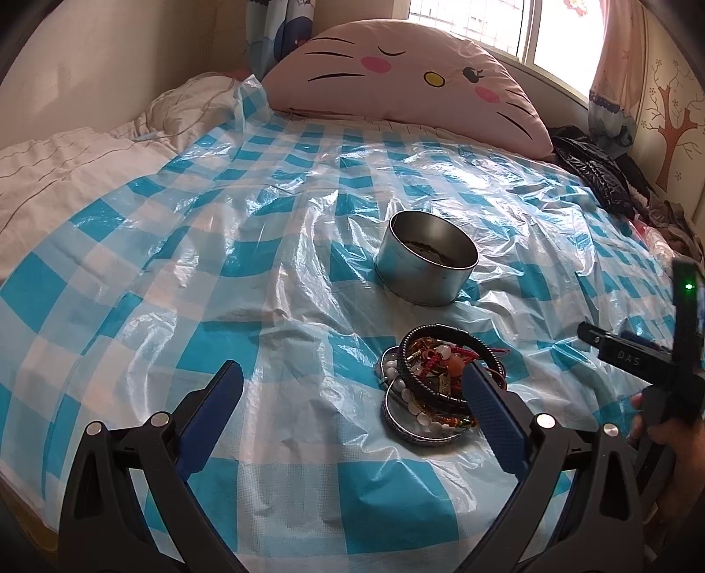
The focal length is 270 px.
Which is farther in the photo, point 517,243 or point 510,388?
point 517,243

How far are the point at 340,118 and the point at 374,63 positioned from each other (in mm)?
234

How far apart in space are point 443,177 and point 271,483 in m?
0.585

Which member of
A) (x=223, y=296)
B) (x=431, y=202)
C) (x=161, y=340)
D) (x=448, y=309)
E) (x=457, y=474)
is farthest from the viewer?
(x=431, y=202)

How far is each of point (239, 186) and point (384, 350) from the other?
31.0 centimetres

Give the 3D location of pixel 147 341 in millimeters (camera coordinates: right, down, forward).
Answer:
(-148, 40, 155)

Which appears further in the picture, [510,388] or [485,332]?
[485,332]

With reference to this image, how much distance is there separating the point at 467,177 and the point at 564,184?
437 millimetres

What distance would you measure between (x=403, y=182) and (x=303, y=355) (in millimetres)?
400

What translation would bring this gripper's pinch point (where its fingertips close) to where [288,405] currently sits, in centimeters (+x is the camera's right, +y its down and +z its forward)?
(-3.7, 3.7, 2.1)

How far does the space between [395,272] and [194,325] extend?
0.182 metres

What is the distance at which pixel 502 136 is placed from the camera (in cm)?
73.6

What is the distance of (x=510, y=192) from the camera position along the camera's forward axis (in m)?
0.556

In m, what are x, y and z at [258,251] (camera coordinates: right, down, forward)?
(-0.096, -0.037, 0.271)

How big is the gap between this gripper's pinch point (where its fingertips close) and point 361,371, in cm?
5.8

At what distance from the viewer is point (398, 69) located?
26.29 inches

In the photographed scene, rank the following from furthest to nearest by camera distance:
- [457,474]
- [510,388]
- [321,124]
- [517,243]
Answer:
[321,124], [517,243], [510,388], [457,474]

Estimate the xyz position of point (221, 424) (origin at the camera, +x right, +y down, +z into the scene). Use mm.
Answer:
(-47, 51, 83)

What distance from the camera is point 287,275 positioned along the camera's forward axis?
9.41 inches

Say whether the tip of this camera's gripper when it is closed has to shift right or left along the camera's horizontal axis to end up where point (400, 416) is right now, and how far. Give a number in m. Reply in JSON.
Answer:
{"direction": "right", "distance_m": 0.032}

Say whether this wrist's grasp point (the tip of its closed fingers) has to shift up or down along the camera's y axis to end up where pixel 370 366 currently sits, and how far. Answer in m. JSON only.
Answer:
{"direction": "down", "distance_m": 0.024}

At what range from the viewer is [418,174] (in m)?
0.519

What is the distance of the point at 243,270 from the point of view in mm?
253

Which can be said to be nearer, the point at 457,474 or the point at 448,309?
the point at 457,474

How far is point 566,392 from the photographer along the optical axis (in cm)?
16.8

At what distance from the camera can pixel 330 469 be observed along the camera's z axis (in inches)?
4.59

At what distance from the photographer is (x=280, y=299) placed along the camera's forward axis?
21.9cm
